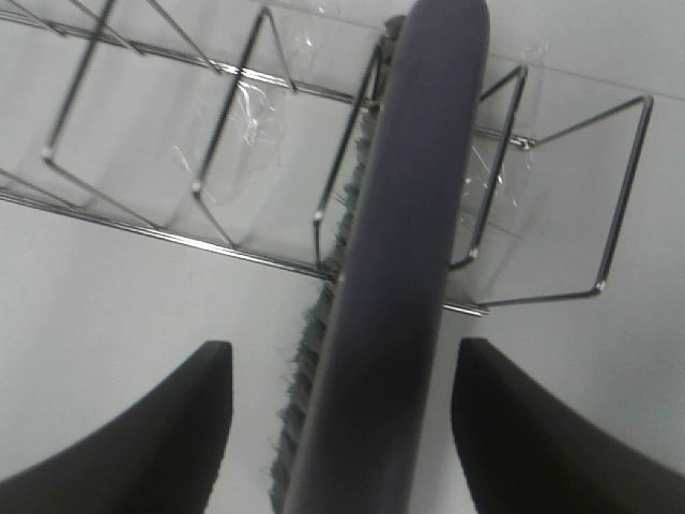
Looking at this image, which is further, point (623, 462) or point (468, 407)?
point (468, 407)

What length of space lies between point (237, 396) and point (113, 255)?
3.36 inches

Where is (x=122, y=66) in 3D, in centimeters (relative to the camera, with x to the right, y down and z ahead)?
(-10.5, -8.2, 25.8)

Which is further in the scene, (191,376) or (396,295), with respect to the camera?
(396,295)

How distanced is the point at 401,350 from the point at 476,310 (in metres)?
0.12

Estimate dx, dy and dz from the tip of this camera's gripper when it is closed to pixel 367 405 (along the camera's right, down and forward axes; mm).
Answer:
(6, 11, 15)

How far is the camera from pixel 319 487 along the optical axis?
0.439ft

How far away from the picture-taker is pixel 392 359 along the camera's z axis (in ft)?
0.46

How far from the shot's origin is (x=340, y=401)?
0.449 feet

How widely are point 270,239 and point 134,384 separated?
0.288 ft

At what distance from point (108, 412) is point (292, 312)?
91 millimetres

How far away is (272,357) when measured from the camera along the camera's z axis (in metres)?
0.24

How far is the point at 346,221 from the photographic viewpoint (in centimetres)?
25.0

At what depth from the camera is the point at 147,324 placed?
0.24 m

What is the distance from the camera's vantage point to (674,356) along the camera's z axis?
0.25 meters

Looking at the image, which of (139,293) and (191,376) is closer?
(191,376)

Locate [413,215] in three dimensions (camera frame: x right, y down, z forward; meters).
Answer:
(0.020, -0.006, 0.149)

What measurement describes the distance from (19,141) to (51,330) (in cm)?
8.9

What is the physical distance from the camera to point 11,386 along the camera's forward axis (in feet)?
0.78

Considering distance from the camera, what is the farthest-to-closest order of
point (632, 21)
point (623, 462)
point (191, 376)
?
point (632, 21), point (191, 376), point (623, 462)

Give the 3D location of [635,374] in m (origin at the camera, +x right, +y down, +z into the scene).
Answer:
(0.132, 0.061, 0.244)

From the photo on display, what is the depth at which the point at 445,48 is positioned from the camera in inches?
6.38

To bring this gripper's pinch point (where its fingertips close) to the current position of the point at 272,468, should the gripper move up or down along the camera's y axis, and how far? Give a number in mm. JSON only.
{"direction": "down", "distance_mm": 69}

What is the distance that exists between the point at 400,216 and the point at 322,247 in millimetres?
103

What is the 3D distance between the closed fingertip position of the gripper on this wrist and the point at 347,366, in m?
0.02

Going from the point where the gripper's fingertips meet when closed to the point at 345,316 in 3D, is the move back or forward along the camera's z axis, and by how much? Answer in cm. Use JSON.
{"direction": "forward", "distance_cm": 2.5}

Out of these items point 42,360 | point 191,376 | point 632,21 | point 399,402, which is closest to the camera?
point 191,376
